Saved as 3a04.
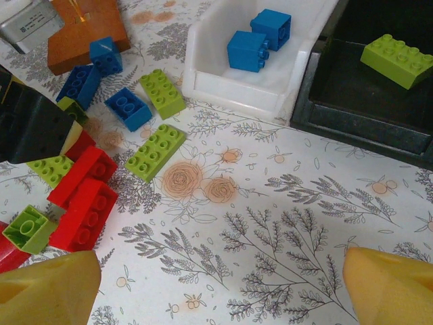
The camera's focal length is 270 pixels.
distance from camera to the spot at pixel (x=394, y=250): 20.0 centimetres
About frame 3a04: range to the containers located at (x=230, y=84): 26.0 centimetres
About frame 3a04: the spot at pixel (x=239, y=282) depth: 20.5 centimetres
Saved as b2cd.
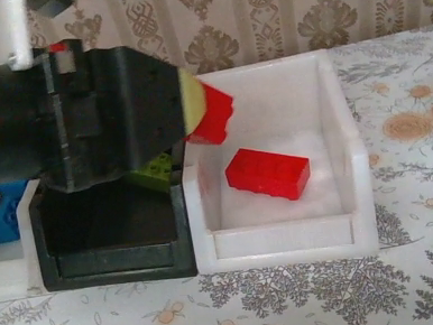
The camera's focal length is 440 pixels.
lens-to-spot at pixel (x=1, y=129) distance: 18.3 centimetres
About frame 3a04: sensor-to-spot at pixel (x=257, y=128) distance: 28.1 centimetres
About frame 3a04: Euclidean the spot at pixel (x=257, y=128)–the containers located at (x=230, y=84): 5.5 centimetres
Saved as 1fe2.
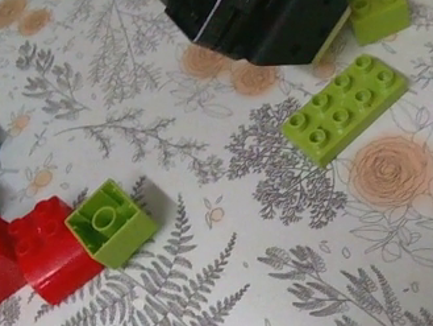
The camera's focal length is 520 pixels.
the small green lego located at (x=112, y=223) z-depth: 26.6 centimetres
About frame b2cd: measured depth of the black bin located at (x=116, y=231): 38.8 centimetres
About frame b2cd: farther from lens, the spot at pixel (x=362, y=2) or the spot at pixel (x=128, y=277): the spot at pixel (x=362, y=2)
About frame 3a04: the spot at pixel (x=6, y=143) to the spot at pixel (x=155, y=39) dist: 26.7 centimetres
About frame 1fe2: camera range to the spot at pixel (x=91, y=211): 28.1 centimetres
